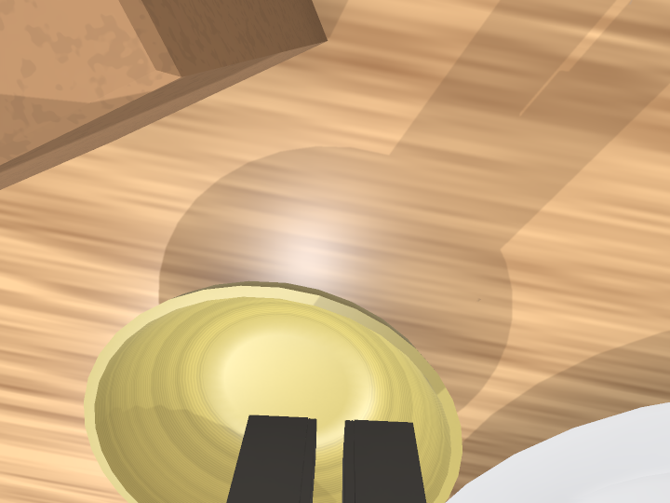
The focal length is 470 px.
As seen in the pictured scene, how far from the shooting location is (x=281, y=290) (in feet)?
0.362

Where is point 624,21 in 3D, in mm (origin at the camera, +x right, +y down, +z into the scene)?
(67, -53, 109)

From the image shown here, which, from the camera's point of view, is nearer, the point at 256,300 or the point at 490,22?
the point at 490,22

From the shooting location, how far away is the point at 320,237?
137 mm

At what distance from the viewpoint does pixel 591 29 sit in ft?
0.361

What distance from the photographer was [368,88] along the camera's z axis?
0.119 m

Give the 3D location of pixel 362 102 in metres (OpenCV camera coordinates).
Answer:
(0.007, -0.038, 0.121)

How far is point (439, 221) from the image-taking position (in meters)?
0.133

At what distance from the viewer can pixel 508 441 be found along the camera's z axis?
16.6 centimetres

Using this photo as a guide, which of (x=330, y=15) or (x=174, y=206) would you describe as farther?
(x=174, y=206)

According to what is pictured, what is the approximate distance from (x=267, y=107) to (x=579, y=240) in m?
0.093

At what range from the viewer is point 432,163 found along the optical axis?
12.6 cm

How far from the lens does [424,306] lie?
0.475 ft

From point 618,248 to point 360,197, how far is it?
0.074 meters

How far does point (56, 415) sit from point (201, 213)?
105 millimetres

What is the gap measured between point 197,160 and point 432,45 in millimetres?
68
